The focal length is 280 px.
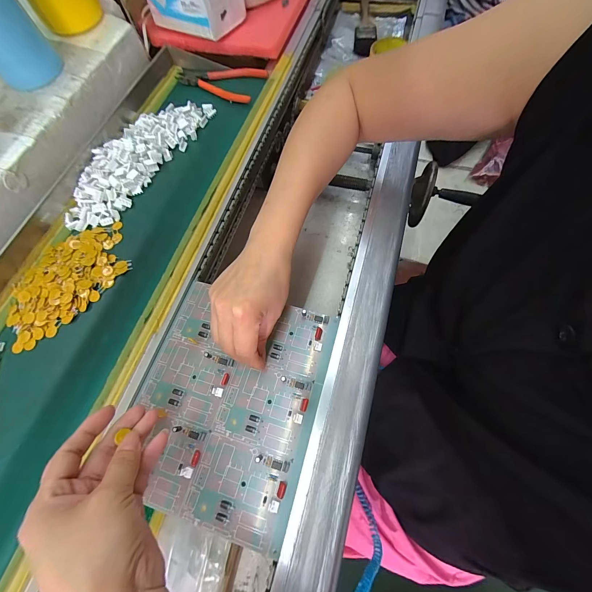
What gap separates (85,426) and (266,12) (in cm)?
63.2

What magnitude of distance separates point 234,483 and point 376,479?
0.175 m

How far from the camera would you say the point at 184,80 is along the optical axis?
0.467m

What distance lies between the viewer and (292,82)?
47.9 centimetres

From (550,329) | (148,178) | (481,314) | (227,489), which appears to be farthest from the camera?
(148,178)

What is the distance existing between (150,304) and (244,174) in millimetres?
224

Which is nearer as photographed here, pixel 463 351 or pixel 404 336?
pixel 463 351

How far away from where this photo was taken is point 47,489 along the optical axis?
178 mm

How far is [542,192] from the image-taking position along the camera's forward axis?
0.186 metres

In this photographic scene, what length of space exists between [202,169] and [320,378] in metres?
0.333

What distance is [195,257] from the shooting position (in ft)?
1.158

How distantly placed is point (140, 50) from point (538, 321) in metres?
0.653

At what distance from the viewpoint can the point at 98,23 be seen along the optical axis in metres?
0.439

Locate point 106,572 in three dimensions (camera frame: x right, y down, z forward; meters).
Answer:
(-0.099, 0.144, 0.147)

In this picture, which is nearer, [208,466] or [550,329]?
[550,329]

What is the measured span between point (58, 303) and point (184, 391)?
17.6 cm

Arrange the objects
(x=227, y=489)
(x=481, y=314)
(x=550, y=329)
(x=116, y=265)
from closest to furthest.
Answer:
(x=550, y=329) → (x=481, y=314) → (x=227, y=489) → (x=116, y=265)

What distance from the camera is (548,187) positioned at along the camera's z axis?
18.2 centimetres

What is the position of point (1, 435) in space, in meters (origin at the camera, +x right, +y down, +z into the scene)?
(-0.287, 0.136, 0.275)

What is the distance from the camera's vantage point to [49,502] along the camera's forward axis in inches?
6.78

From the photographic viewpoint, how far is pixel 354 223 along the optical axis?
484mm

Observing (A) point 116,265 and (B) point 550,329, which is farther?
(A) point 116,265

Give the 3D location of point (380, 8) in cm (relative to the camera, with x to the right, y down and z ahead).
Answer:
(18.7, -63.9, 62.9)
